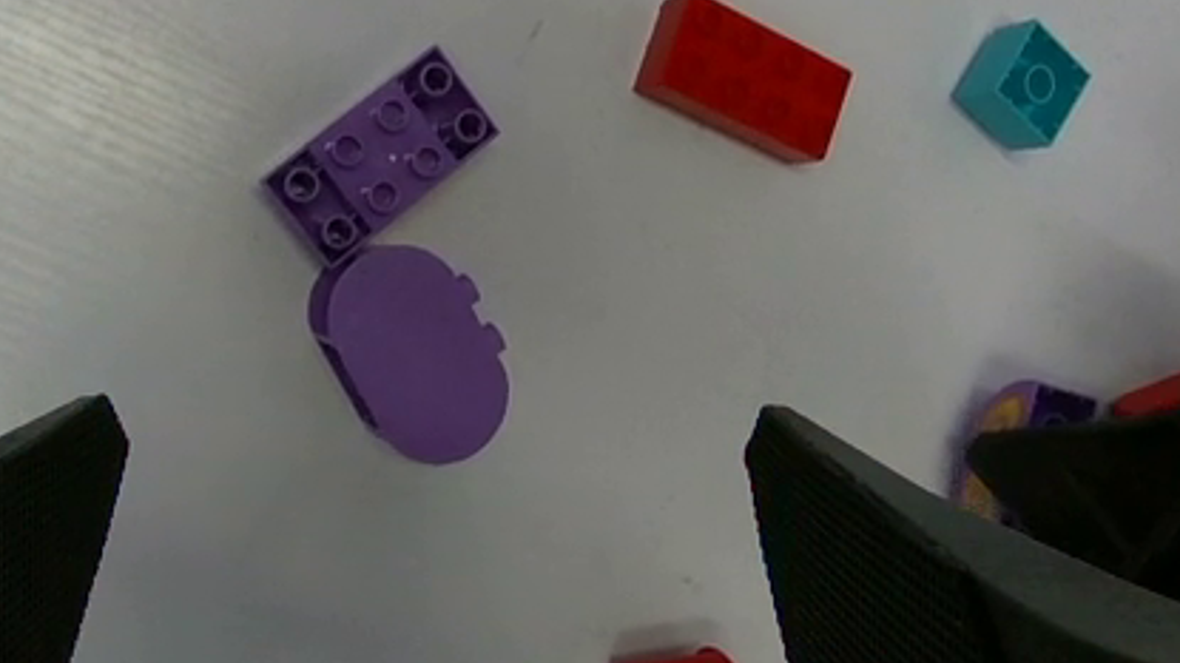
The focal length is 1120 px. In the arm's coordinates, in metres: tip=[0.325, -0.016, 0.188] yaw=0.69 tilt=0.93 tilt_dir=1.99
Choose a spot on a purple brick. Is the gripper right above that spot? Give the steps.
Purple brick: at (416, 129)
Spot straight below the gripper: (253, 349)
Error right in the image ~ 0.042 m
Error up in the image ~ 0.062 m
Image right, in the arm's axes = (cos(yaw), sin(yaw)) = (cos(0.69), sin(0.69)) = (0.771, 0.637)
Image up, in the arm's axes = (-sin(yaw), cos(yaw)) = (-0.637, 0.771)
Move = error right * image right + error up * image up = 0.042 * (0.771, 0.637) + 0.062 * (-0.637, 0.771) = (-0.007, 0.075) m
Goal = tip + move = (0.325, -0.016) + (-0.007, 0.075) = (0.318, 0.059) m
Length of the move = sqrt((-0.007)**2 + 0.075**2) = 0.075 m
Lined up (within 0.02 m)? 0.075 >= 0.02, so no
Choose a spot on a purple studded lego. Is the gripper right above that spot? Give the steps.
Purple studded lego: at (405, 337)
Spot straight below the gripper: (253, 349)
Error right in the image ~ 0.037 m
Error up in the image ~ 0.004 m
Image right, in the arm's axes = (cos(yaw), sin(yaw)) = (cos(0.69), sin(0.69)) = (0.771, 0.637)
Image up, in the arm's axes = (-sin(yaw), cos(yaw)) = (-0.637, 0.771)
Move = error right * image right + error up * image up = 0.037 * (0.771, 0.637) + 0.004 * (-0.637, 0.771) = (0.026, 0.027) m
Goal = tip + move = (0.325, -0.016) + (0.026, 0.027) = (0.351, 0.011) m
Length of the move = sqrt(0.026**2 + 0.027**2) = 0.037 m
Lined up (within 0.02 m)? 0.037 >= 0.02, so no
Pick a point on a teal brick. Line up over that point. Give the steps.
Teal brick: at (1025, 81)
Spot straight below the gripper: (253, 349)
Error right in the image ~ 0.254 m
Error up in the image ~ 0.090 m
Image right, in the arm's axes = (cos(yaw), sin(yaw)) = (cos(0.69), sin(0.69)) = (0.771, 0.637)
Image up, in the arm's axes = (-sin(yaw), cos(yaw)) = (-0.637, 0.771)
Move = error right * image right + error up * image up = 0.254 * (0.771, 0.637) + 0.090 * (-0.637, 0.771) = (0.139, 0.231) m
Goal = tip + move = (0.325, -0.016) + (0.139, 0.231) = (0.464, 0.215) m
Length of the move = sqrt(0.139**2 + 0.231**2) = 0.270 m
Lined up before the move (within 0.02 m)? 0.270 >= 0.02, so no
